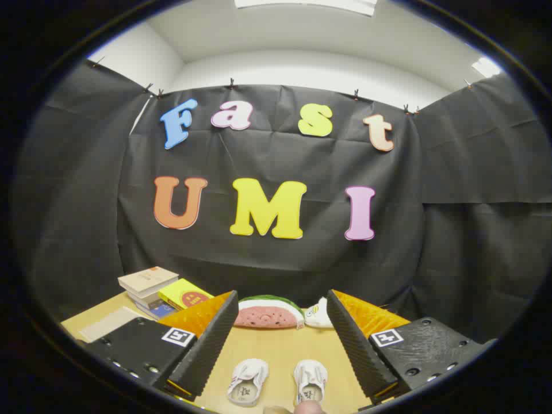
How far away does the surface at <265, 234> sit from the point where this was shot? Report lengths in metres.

0.875

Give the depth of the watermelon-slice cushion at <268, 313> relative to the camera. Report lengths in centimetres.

55.5

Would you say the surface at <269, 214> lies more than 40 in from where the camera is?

No

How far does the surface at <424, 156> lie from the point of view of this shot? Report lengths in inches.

32.5

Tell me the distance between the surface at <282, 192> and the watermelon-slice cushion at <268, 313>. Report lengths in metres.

0.614

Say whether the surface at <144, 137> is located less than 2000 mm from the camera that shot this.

Yes

